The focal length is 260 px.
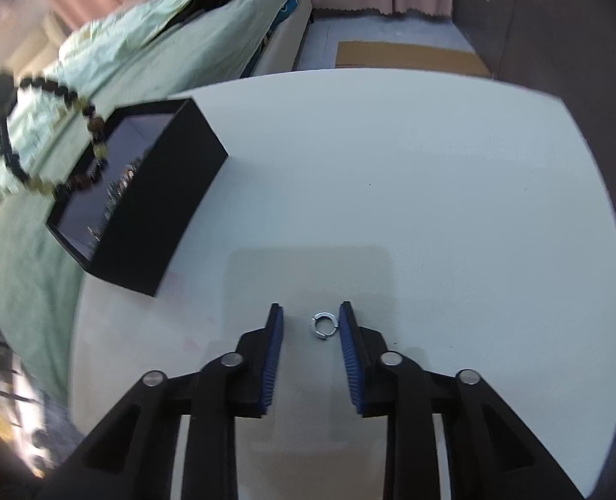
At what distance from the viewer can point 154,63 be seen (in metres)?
0.329

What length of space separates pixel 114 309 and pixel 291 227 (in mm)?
150

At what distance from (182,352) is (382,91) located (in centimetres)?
23.7

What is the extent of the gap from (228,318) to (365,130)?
0.150 metres

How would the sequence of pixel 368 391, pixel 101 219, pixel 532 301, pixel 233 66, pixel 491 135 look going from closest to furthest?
1. pixel 368 391
2. pixel 532 301
3. pixel 491 135
4. pixel 101 219
5. pixel 233 66

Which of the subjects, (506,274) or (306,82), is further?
(306,82)

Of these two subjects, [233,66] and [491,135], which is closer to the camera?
[491,135]

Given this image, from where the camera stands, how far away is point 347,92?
0.183 metres

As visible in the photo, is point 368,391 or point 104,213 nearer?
point 368,391

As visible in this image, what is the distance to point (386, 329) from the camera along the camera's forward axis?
0.122 metres

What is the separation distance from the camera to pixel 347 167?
158mm

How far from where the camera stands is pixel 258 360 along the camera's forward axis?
8.0cm

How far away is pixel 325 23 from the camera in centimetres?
108.2

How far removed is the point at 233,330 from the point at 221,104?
0.657 feet

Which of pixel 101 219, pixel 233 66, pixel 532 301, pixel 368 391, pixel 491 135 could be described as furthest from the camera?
pixel 233 66

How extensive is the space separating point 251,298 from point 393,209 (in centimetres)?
9.4

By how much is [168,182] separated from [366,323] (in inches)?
5.22

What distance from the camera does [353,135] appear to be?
16.6 centimetres

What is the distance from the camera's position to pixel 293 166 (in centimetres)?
16.6

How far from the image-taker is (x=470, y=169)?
140 millimetres

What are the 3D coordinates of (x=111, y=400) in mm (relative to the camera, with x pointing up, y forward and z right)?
(-115, 131, -148)

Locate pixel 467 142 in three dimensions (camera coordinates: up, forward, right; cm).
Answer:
(7.4, 14.7, 11.1)

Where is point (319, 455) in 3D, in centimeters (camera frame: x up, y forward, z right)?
(-10.6, 10.4, 0.6)
